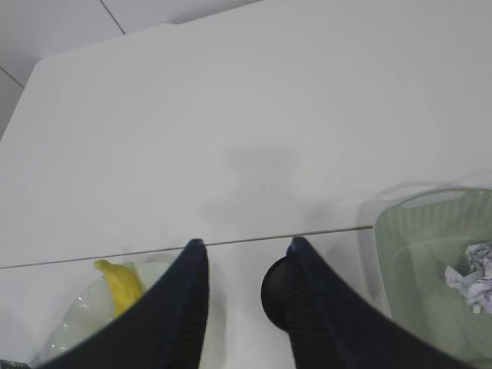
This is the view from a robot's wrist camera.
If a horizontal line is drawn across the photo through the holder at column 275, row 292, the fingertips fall above it.
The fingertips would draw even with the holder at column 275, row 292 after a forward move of 24.3 cm.
